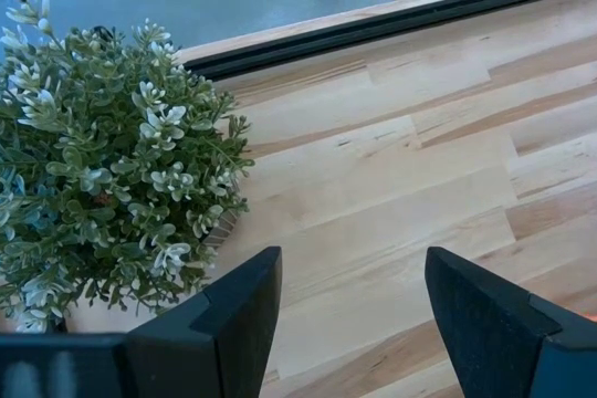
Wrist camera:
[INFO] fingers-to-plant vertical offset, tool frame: up by 0.7 in
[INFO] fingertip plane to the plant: 2.5 in
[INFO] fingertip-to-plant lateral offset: left by 4.4 in
